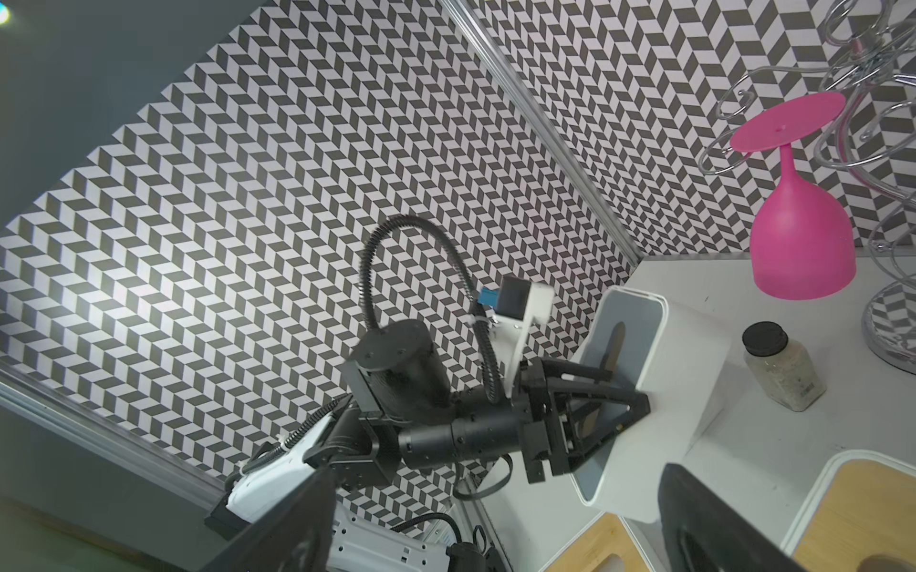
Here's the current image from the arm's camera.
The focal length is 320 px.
Q1. To move the pink goblet away from the middle of the image, do I slide it right or left?
A1. right

Q2. If you kept only the pixel columns with index above width / 2, would the pink goblet still be visible?
A2. yes

